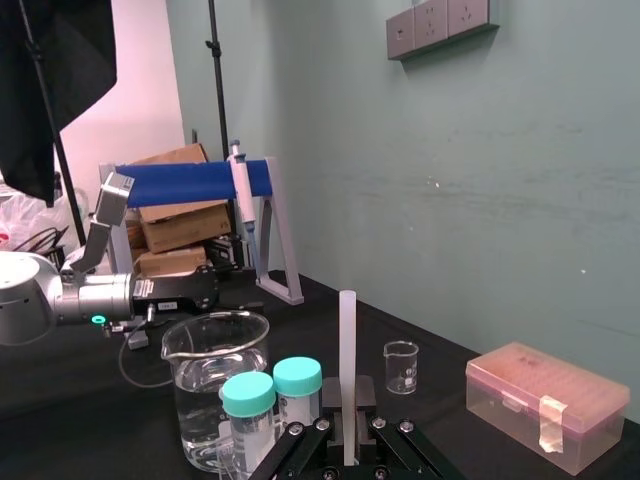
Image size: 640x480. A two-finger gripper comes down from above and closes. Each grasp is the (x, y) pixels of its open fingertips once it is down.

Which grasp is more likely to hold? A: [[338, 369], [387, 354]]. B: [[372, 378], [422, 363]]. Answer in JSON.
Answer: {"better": "B", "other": "misses"}

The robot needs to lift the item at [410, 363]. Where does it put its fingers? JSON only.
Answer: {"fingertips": [[375, 370], [426, 373]]}

